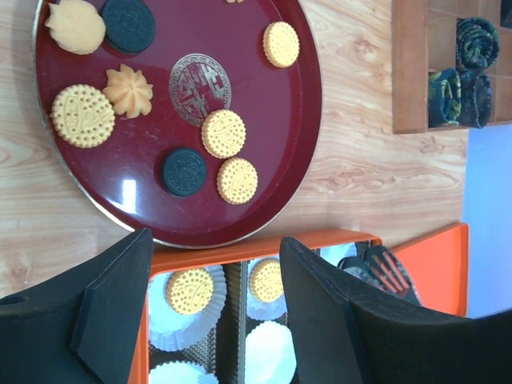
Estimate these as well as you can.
**Nudging the golden cookie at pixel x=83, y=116 sideways with fingers on its left side in the camera's view: away from the gripper or toward the gripper?**
toward the gripper

**Turned upside down by a half turn, would the image show the golden cookie in its right half?**
yes

